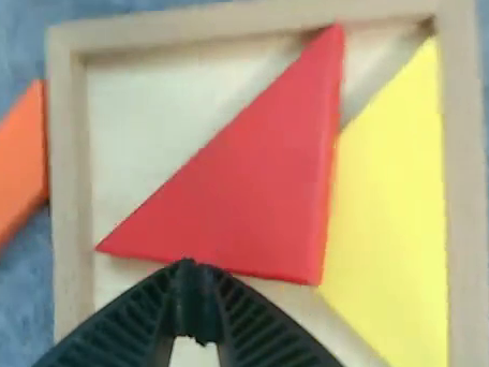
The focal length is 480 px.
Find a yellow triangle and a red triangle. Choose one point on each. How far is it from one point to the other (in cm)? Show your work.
Yellow triangle: pixel (387, 246), depth ≈ 12.8 cm
Red triangle: pixel (249, 194), depth ≈ 13.2 cm
Difference across the image ≈ 3.9 cm
Depth difference = 13.2 − 12.8 = 0.4 cm
Total distance = √(difference across the image² + depth difference²) = √(3.9² + 0.4²) = 3.9 cm
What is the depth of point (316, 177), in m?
0.127
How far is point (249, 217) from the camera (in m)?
0.131
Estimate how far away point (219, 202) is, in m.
0.134
